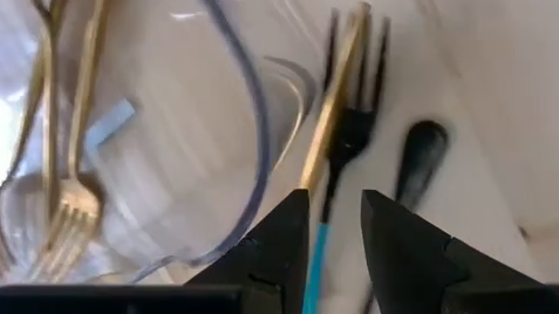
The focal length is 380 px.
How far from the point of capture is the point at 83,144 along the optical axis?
0.215 meters

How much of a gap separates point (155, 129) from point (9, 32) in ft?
0.318

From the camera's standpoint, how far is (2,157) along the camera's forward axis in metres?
0.233

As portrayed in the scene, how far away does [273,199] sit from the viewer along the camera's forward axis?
0.190 meters

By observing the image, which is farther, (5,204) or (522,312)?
(5,204)

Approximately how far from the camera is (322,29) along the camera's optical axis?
16.4 cm

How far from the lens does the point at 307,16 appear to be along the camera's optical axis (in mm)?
164

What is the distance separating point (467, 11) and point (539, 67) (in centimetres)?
3.7

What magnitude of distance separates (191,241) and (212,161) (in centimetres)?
4.9

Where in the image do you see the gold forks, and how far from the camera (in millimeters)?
[80,110], 210 millimeters

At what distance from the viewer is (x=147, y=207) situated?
21.5cm

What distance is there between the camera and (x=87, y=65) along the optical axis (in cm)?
20.1

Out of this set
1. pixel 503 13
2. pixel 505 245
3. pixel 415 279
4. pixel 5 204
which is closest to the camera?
pixel 415 279

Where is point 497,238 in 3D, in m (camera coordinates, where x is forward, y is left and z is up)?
(0.164, -0.098, -0.036)

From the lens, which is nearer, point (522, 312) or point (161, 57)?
point (522, 312)

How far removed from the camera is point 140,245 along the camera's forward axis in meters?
0.223

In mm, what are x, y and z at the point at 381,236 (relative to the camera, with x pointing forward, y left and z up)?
(84, -23, -18)

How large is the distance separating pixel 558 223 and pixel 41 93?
0.265 metres
